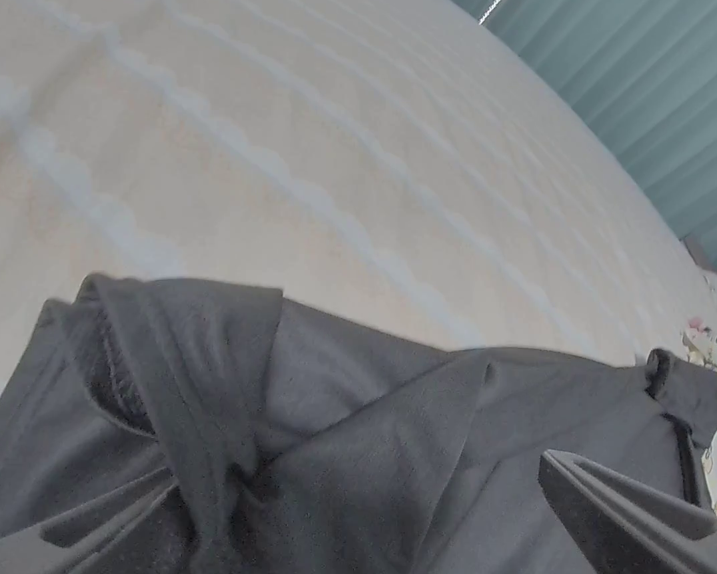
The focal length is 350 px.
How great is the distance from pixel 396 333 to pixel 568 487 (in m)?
0.099

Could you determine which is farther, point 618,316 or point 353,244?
point 618,316

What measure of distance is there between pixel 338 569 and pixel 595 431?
19.8 centimetres

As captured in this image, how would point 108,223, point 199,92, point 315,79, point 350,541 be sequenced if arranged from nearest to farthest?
point 350,541, point 108,223, point 199,92, point 315,79

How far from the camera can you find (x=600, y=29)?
899 mm

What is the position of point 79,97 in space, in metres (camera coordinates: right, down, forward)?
(-0.142, -0.096, 0.134)

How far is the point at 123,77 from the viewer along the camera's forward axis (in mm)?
152

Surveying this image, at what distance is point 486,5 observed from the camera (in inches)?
40.38

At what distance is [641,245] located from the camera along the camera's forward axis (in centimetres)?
51.4

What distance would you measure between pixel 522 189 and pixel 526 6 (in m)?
1.225

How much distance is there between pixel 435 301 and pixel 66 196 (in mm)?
178

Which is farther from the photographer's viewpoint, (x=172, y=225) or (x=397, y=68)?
(x=397, y=68)

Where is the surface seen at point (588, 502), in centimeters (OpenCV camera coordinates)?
(5.2, 4.9, 6.1)

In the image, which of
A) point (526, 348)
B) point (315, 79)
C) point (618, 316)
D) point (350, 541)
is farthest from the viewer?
point (618, 316)

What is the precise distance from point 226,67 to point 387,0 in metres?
0.445

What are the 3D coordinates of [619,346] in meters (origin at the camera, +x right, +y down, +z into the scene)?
(0.247, 0.056, 0.274)

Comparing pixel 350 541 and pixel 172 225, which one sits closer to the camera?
pixel 350 541

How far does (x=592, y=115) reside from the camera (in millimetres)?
1121

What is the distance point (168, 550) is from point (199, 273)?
9.4cm

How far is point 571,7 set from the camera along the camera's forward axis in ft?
2.937

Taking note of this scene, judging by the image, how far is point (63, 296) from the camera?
0.329 feet

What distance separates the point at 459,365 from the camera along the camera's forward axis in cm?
13.9

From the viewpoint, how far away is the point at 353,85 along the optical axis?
251mm
